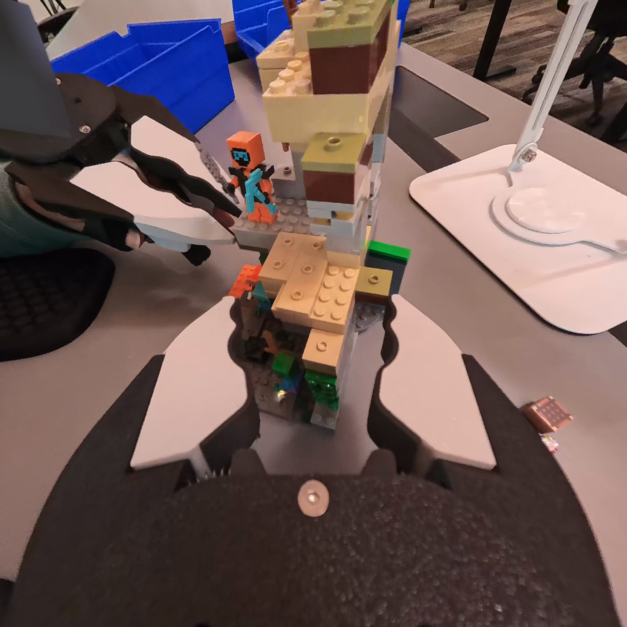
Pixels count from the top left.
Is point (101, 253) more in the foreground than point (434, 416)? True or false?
false
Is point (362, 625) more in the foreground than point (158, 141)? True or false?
true
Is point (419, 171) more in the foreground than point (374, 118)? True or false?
false
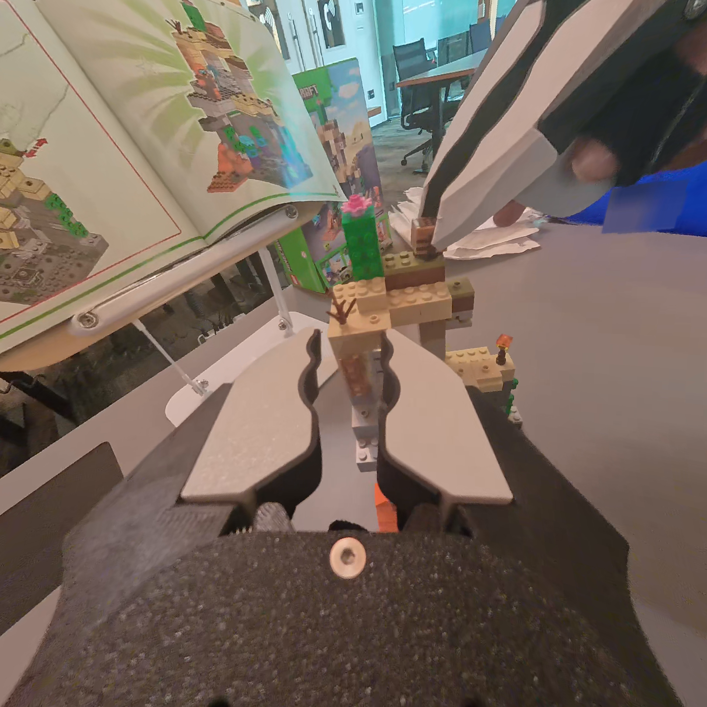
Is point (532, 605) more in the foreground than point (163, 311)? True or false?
true
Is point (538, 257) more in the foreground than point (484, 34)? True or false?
true
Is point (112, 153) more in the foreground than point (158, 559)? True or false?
false
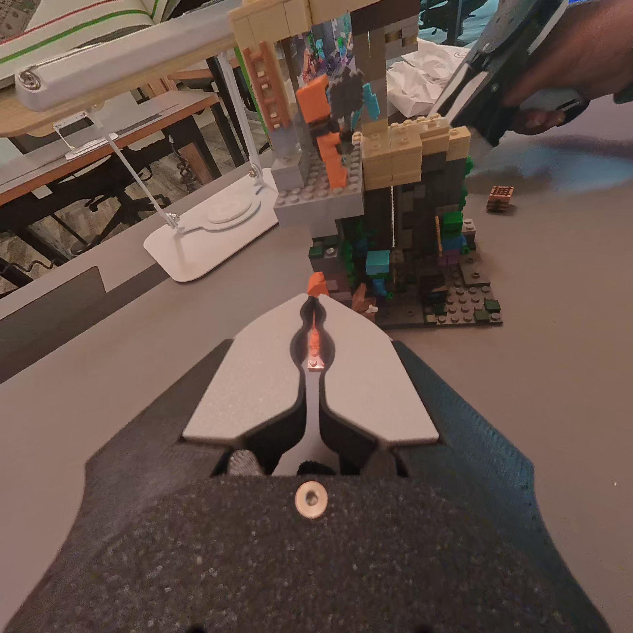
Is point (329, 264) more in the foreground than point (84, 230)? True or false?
true
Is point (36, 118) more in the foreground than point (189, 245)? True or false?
true
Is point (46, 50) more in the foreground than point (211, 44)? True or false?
true
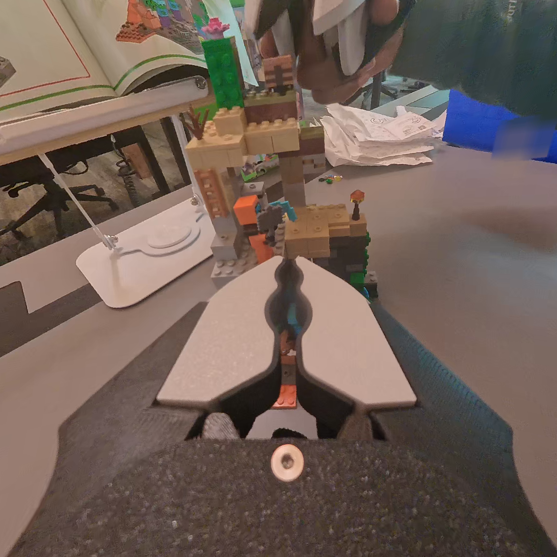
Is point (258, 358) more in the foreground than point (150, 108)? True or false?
true
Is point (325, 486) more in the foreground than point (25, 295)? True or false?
true
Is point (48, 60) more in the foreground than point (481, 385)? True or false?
false
